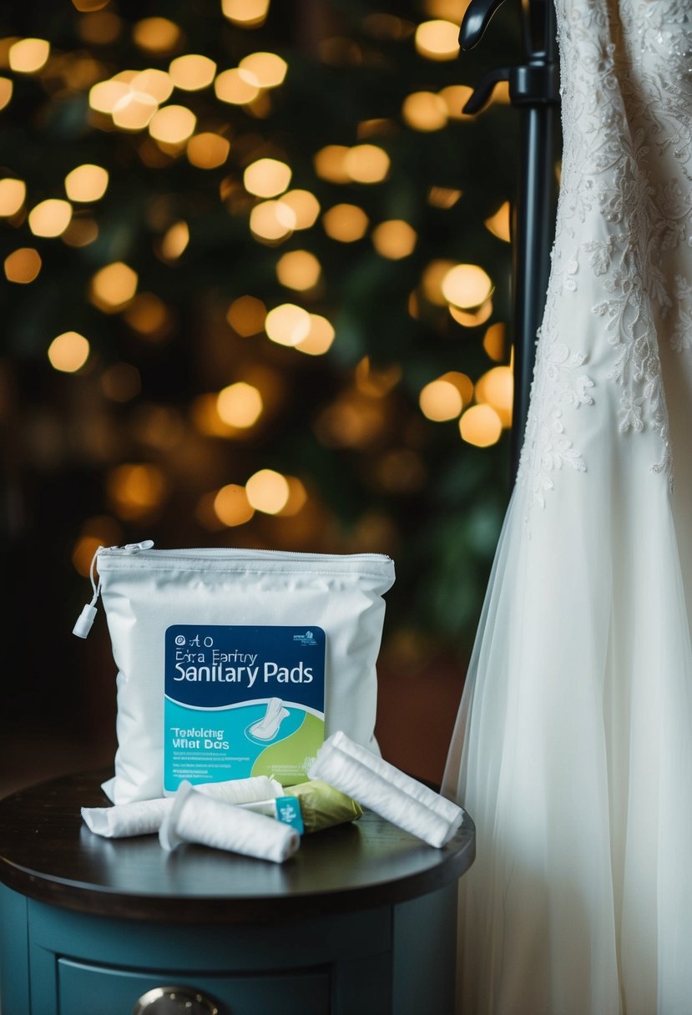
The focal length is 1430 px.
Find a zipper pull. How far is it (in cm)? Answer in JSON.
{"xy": [95, 588], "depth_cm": 98.6}
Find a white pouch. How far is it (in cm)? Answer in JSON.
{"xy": [235, 660], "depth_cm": 95.7}
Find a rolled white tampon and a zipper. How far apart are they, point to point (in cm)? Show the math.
Rolled white tampon: pixel (160, 806), depth ≈ 91.0 cm
Zipper: pixel (206, 551), depth ≈ 97.8 cm
Difference across the image ≈ 16.1 cm
Depth difference = 97.8 - 91.0 = 6.8 cm
Straight-line distance = sqrt(difference across the image^2 + depth difference^2) = sqrt(16.1^2 + 6.8^2) = 17.5 cm
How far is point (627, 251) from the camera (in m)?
0.94
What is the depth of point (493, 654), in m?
1.00
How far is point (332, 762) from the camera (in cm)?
90.9
